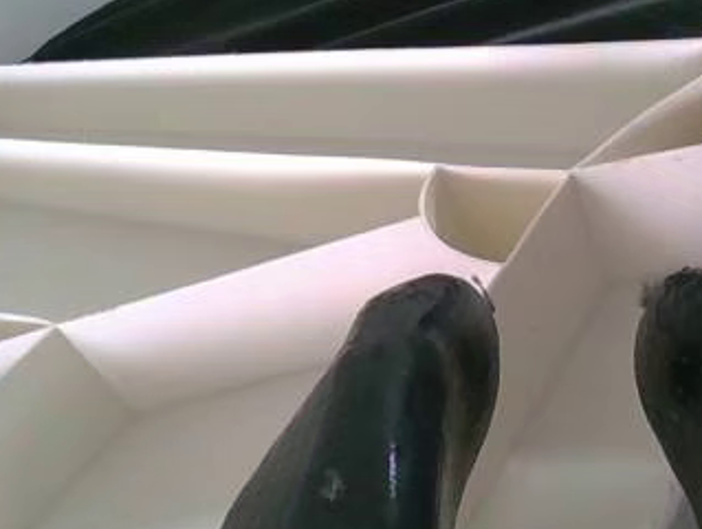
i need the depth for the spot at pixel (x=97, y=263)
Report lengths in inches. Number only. 11.6
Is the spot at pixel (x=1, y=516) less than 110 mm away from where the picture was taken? No
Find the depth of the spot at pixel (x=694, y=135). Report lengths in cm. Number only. 19.7
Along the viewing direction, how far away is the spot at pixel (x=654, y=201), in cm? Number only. 19.1
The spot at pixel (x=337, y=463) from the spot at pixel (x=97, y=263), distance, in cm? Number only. 24.5
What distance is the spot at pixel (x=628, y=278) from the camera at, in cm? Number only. 19.0
